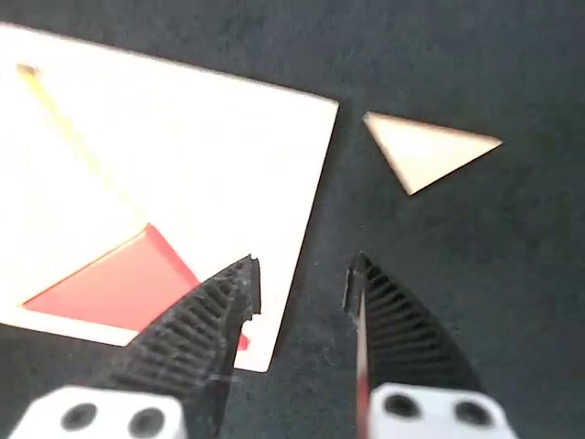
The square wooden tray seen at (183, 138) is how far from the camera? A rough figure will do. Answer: Approximately 15 cm.
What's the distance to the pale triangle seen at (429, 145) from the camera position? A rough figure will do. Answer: Approximately 15 cm.
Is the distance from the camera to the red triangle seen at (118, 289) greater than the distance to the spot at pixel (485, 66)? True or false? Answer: True.
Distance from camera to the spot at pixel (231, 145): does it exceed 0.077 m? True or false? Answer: True.
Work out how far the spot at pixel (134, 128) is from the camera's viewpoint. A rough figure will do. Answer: Approximately 15 cm.
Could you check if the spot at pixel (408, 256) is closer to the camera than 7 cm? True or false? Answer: False.
